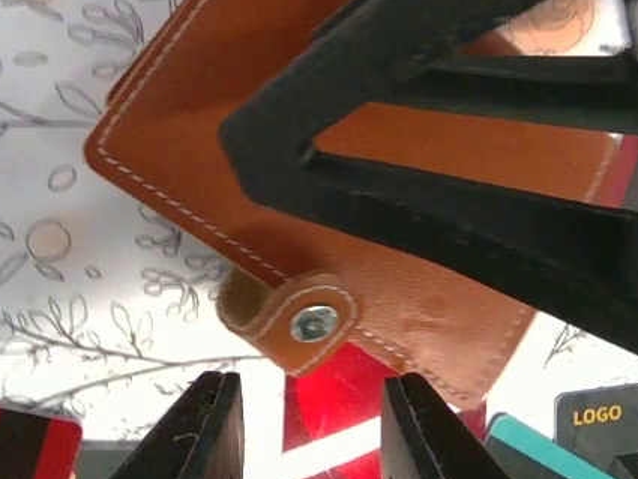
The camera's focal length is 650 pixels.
(1) Which side of the red card seen at (6, 451) is the inner side, facing the snap button seen at (315, 320), in the image, left or right?
Solution: right
(2) Which side of the photo, bottom or top, should a crop start from so that the red card seen at (6, 451) disappears before the snap button seen at (315, 320)?
Solution: bottom
(3) Reading the photo row by row from the top, which of the red card seen at (6, 451) or the snap button seen at (315, 320) would you reach first?
Solution: the snap button
(4) If you widened the canvas to add room next to the red card seen at (6, 451) on the side away from the snap button seen at (315, 320), which edge would you extend, left or right?
Solution: left
